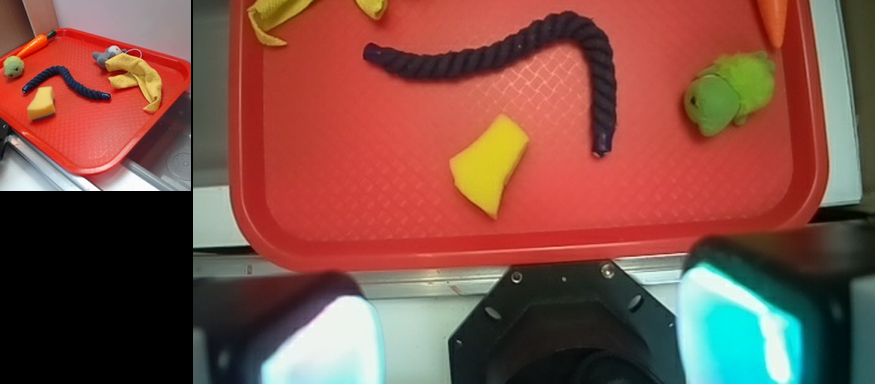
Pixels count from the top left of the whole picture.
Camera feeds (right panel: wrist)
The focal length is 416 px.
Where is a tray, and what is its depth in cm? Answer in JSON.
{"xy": [531, 234], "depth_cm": 27.8}
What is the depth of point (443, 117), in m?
0.282
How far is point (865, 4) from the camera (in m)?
0.279
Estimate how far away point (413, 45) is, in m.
0.285
